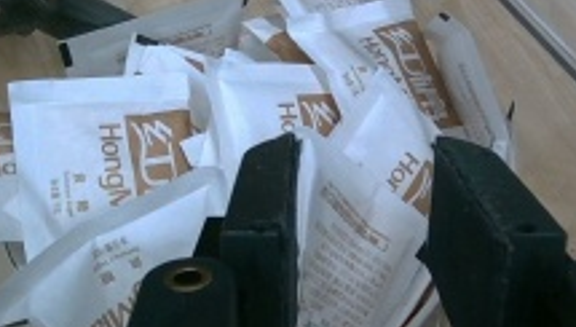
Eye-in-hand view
Tell me the distance from the viewpoint to the upright sachet at pixel (357,239). No need to be exact.
161 millimeters
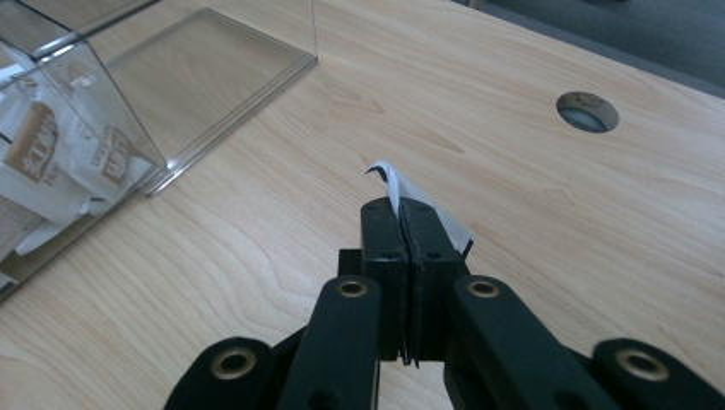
Tell me the distance from the viewpoint to the thin white paper sachet at pixel (402,193). No need to be exact.
123 millimeters
